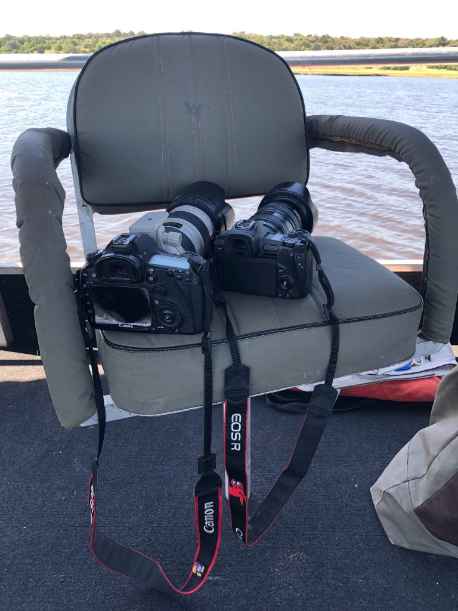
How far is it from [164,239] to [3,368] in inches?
41.8

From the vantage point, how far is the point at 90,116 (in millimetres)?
990

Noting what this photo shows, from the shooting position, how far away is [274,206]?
94cm

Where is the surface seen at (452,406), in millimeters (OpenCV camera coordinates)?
(456, 204, 936)

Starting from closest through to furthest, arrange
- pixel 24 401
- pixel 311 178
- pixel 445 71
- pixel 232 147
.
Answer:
pixel 232 147
pixel 24 401
pixel 445 71
pixel 311 178

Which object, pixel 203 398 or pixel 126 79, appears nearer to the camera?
pixel 203 398

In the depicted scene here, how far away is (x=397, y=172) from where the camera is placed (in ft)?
12.4

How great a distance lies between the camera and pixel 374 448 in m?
1.18

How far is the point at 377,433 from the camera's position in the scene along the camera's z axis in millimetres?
1229

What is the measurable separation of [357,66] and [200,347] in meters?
0.88

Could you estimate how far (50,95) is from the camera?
2.73 m

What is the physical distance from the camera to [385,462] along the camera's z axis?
45.0 inches

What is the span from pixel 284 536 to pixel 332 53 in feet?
3.75

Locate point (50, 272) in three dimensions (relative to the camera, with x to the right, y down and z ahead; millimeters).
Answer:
(-262, -48, 675)

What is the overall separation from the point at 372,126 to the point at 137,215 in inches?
103

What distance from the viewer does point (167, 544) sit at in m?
0.95

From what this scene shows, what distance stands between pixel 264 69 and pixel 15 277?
101 centimetres

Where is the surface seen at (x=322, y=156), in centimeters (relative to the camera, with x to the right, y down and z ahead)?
(91, -146, 448)

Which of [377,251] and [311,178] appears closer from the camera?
[377,251]

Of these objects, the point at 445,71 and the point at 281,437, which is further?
the point at 445,71

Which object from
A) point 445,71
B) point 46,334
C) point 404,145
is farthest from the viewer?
point 445,71

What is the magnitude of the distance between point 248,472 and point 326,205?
2.72 metres

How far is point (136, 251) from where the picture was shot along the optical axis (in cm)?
65
